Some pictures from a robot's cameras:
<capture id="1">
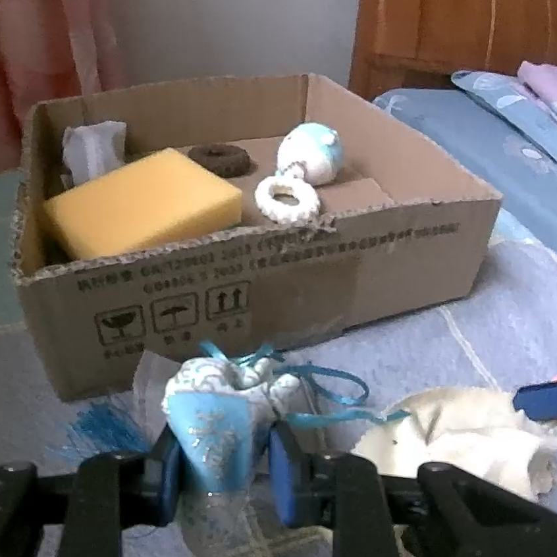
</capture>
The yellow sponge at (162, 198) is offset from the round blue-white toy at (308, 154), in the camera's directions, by 9 centimetres left, 5 centimetres down and 5 centimetres back.
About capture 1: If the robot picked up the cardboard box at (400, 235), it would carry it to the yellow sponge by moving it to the left in the frame.
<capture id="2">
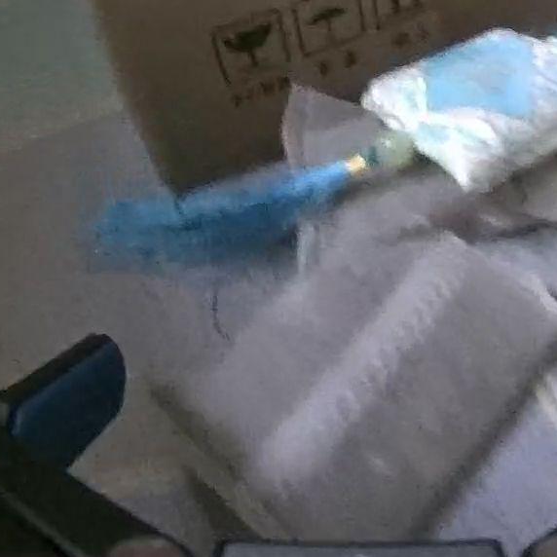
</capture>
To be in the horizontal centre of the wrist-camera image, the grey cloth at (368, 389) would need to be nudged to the left.
